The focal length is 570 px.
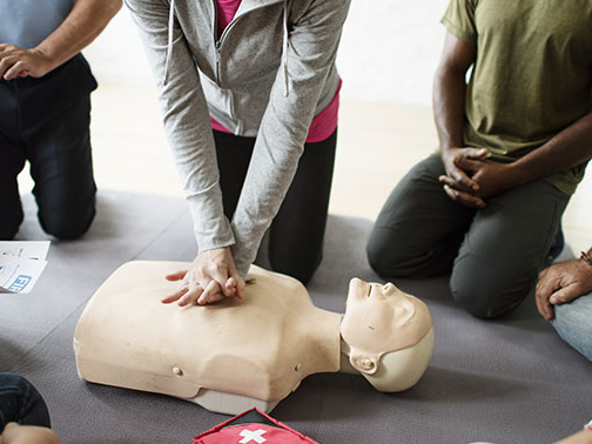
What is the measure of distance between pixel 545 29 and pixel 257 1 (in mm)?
854

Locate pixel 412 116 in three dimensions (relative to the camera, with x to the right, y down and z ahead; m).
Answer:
(0.77, -0.70, 3.84)

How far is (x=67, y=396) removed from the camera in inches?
52.5

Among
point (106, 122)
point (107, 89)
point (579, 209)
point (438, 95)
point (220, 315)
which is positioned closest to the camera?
point (220, 315)

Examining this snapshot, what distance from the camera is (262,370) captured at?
3.94 ft

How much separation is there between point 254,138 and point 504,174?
75 centimetres

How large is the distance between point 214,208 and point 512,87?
0.97 meters

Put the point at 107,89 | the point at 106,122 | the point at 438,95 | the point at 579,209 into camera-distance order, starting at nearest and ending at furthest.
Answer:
the point at 438,95, the point at 579,209, the point at 106,122, the point at 107,89

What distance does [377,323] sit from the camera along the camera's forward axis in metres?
1.27

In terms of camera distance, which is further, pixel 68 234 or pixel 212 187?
pixel 68 234

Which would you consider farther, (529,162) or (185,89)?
(529,162)

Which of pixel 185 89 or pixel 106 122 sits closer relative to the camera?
pixel 185 89

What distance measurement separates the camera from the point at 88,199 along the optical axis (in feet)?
6.76

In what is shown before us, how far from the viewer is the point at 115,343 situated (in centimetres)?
127

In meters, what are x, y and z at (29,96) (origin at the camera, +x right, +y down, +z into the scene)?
(-0.88, -0.42, 1.84)

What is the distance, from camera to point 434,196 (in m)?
1.92

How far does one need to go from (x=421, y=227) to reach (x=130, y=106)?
2.64 m

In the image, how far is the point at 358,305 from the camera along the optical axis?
1310mm

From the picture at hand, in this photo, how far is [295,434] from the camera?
1.14 meters

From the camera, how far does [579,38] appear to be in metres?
1.61

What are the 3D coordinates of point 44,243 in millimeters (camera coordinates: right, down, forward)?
(-621, 54, 1369)

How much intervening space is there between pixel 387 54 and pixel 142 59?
6.16ft

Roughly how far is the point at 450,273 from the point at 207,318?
1.02 m
